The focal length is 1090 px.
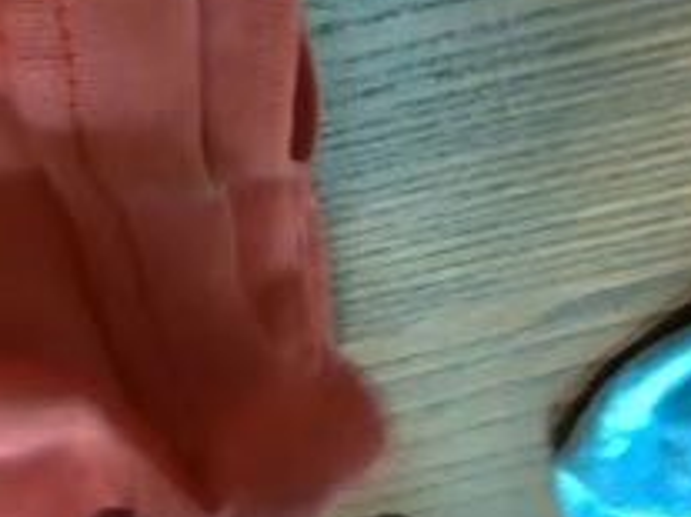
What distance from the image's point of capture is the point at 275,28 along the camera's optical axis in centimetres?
10.2

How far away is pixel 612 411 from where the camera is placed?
7.20 inches

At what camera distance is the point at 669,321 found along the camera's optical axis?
177mm

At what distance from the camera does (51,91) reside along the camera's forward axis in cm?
10.1

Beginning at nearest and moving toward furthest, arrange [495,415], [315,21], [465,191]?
[315,21], [465,191], [495,415]

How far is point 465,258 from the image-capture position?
156 mm

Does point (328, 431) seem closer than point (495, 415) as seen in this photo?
Yes

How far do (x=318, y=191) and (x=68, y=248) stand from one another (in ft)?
0.12

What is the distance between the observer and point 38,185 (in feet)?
0.36

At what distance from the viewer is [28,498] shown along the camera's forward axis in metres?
0.13

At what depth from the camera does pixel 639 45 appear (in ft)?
0.42

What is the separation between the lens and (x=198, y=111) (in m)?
0.10

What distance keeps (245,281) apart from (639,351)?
86mm

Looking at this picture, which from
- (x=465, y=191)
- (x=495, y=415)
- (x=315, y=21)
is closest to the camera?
(x=315, y=21)

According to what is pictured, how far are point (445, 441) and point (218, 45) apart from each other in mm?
115

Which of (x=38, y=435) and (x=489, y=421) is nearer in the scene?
(x=38, y=435)

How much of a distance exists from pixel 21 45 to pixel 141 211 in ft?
0.07

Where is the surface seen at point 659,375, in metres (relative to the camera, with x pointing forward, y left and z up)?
(0.176, -0.048, -0.018)

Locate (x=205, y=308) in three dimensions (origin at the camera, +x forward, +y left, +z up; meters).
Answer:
(0.122, 0.016, -0.006)

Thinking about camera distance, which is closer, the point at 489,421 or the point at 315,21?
the point at 315,21

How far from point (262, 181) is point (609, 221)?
0.06 meters

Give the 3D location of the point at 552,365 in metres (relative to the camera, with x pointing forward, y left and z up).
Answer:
(0.182, -0.033, -0.017)
